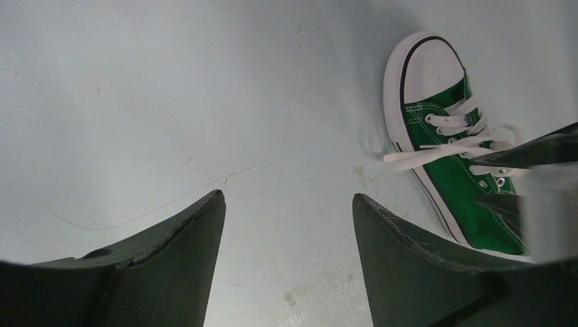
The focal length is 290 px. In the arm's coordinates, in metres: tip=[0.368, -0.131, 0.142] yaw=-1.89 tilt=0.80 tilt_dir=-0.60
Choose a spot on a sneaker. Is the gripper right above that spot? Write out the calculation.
Sneaker: at (440, 134)
Spot straight below the gripper: (249, 167)
Offset right in the image ≈ 0.183 m
Offset up in the image ≈ 0.030 m
Image right, in the arm's axes = (cos(yaw), sin(yaw)) = (cos(-1.89), sin(-1.89)) = (-0.314, -0.949)
Image up, in the arm's axes = (-sin(yaw), cos(yaw)) = (0.949, -0.314)
Move = offset right * image right + offset up * image up = 0.183 * (-0.314, -0.949) + 0.030 * (0.949, -0.314) = (-0.029, -0.183) m
Goal = tip + move = (0.368, -0.131) + (-0.029, -0.183) = (0.339, -0.314) m
Distance to move = sqrt((-0.029)^2 + (-0.183)^2) = 0.185 m
Lined up (within 0.02 m)? 0.185 >= 0.02, so no
